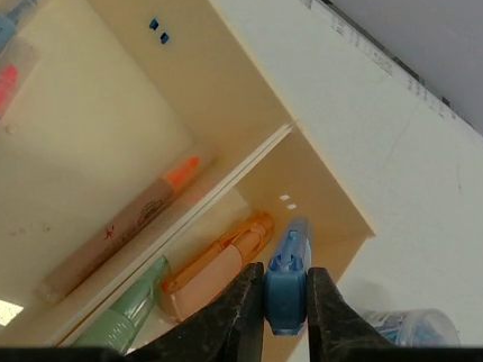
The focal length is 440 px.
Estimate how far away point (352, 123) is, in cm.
36.1
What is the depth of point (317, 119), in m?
0.335
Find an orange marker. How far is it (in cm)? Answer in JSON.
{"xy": [145, 208], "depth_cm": 22.4}
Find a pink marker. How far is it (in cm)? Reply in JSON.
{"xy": [17, 60], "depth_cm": 20.2}
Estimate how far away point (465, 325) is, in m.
0.409
